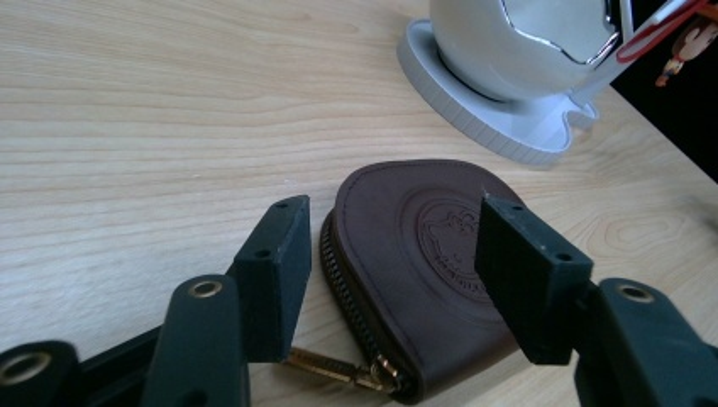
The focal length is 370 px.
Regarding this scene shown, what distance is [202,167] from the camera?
14.6cm

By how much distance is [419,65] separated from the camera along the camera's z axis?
0.27m

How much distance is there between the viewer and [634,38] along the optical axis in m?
0.32

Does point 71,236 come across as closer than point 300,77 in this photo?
Yes

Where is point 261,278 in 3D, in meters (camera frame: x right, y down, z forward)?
(-0.018, 0.015, 0.071)

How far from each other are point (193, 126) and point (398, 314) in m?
0.12

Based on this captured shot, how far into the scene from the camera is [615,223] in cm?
28.4

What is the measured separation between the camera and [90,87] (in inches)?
5.70

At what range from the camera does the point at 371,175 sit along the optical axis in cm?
14.9

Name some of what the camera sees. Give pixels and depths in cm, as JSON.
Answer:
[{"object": "brown leather pouch", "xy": [424, 262], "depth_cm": 13.3}]

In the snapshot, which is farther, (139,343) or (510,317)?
(510,317)

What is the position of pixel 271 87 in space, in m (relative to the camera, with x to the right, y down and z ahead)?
(-0.046, -0.062, 0.196)

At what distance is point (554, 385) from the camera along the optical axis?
0.510 ft

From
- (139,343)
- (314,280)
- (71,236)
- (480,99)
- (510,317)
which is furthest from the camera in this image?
(480,99)

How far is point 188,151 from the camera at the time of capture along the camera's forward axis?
0.15 m

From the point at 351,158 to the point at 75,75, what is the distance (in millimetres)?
122
